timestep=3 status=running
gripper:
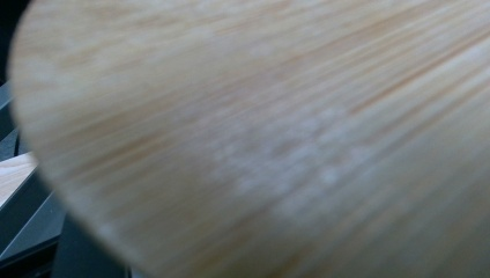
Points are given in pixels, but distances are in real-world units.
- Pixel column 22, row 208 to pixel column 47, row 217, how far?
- about 1.2 cm
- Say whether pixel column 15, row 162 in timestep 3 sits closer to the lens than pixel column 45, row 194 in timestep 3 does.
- no
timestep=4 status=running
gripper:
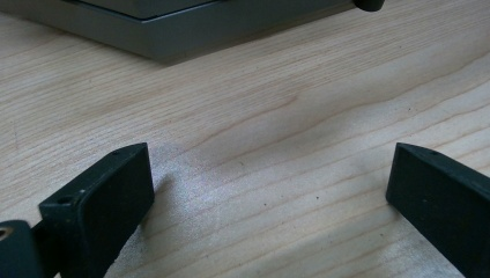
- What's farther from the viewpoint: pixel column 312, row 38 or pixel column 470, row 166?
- pixel column 312, row 38
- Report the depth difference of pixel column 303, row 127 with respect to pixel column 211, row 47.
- about -2.2 cm
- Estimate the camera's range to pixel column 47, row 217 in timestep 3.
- about 14.1 cm
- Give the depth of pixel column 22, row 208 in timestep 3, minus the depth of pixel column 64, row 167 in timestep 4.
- 3.2 cm
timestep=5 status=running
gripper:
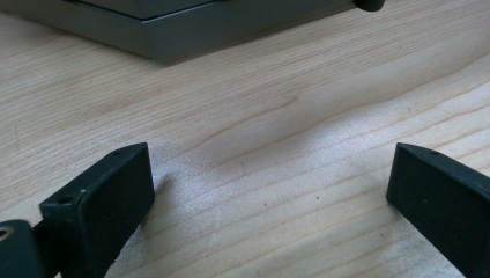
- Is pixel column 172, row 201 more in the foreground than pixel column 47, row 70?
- yes
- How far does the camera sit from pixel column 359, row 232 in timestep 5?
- about 9.1 cm
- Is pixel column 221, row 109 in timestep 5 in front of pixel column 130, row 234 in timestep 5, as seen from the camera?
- no
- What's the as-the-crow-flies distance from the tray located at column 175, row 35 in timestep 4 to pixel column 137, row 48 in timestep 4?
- about 2.0 cm
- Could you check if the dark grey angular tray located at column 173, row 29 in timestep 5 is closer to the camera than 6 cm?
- no
